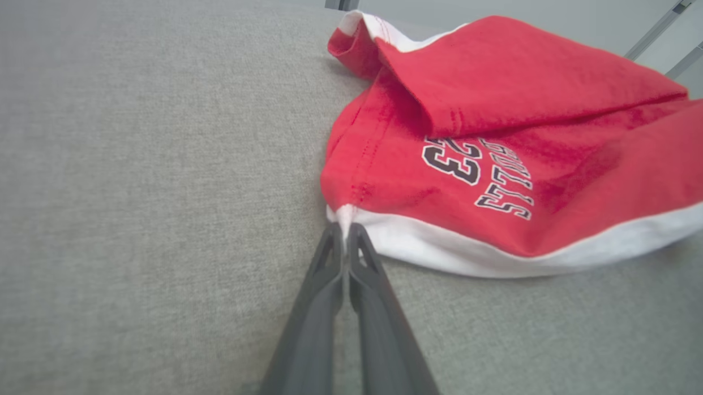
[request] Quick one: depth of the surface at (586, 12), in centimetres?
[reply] Approx. 71.2 centimetres.
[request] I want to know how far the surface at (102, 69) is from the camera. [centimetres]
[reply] Approx. 13.2 centimetres.
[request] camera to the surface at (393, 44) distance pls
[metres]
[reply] Approx. 0.161 metres.
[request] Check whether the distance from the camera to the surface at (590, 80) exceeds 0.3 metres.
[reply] No.
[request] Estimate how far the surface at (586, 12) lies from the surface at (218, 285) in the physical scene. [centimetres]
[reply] Approx. 105.5 centimetres.
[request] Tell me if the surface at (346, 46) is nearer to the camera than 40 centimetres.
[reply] Yes.
